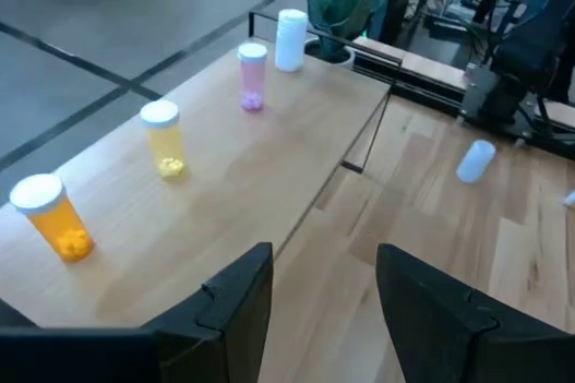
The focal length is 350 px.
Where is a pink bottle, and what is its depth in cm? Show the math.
Pixel: (251, 76)
Edges: (252, 40), (252, 111)
Size in pixels = 111 - 40 = 71 px
True size: about 6.6 cm
Depth = focal length * true size / size in pixels = 350 * 6.6 / 71 = 32.5 cm
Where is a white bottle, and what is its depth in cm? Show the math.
Pixel: (291, 38)
Edges: (276, 38), (305, 41)
Size in pixels = sqrt((305 - 276)^2 + (41 - 38)^2) = 29 px
True size: about 3.2 cm
Depth = focal length * true size / size in pixels = 350 * 3.2 / 29 = 38.6 cm
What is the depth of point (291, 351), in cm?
35.4
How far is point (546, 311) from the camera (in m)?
0.410
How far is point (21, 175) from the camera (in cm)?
148.1
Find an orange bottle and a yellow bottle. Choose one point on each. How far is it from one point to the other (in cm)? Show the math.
Orange bottle: at (51, 219), depth: about 20.5 cm
Yellow bottle: at (163, 135), depth: about 26.1 cm
Difference across the image: about 7.4 cm
Depth difference = 26.1 - 20.5 = 5.6 cm
Total distance = sqrt(difference across the image^2 + depth difference^2) = sqrt(7.4^2 + 5.6^2) = 9.3 cm
